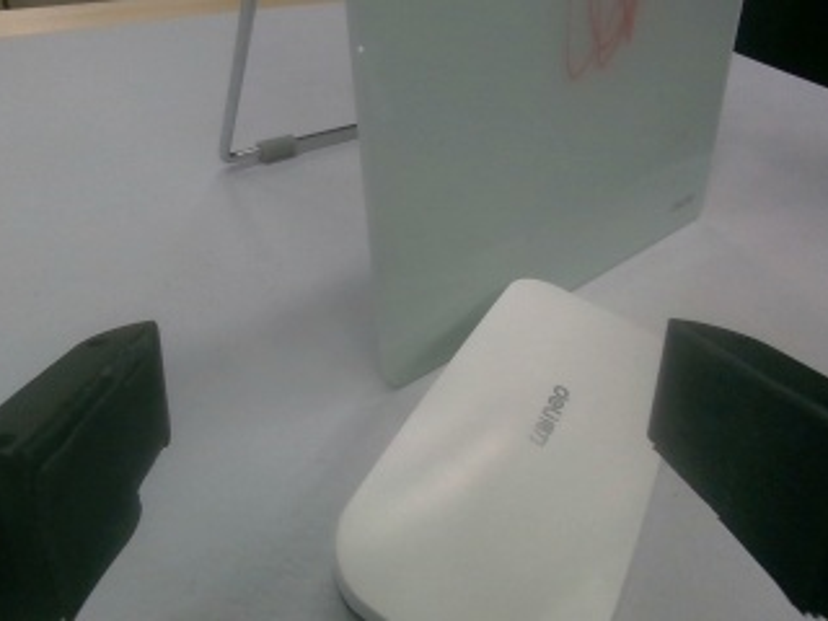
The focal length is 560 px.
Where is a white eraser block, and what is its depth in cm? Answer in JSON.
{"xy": [492, 518], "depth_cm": 13.7}
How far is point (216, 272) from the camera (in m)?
0.222
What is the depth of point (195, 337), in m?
0.198
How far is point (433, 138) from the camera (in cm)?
16.2
